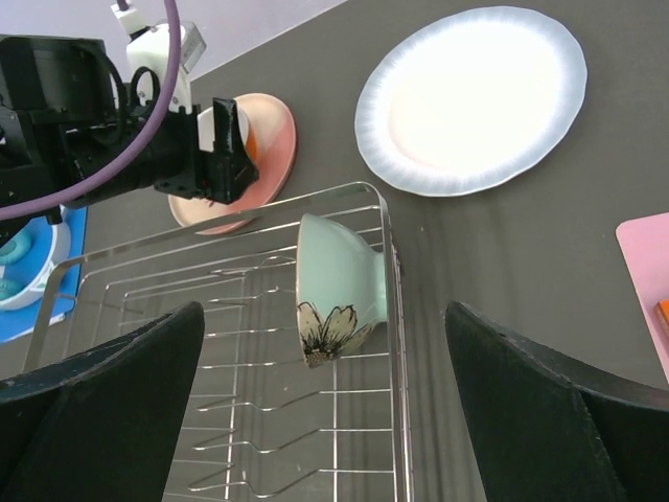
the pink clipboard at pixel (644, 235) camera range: 30.9 centimeters
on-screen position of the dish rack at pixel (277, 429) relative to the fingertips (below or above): Below
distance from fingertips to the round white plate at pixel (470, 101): 33.1 centimeters
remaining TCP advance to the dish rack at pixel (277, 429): 4.3 centimeters
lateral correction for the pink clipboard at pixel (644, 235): Right
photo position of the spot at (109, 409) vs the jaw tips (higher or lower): Lower
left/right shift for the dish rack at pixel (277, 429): 5.1 centimeters to the left
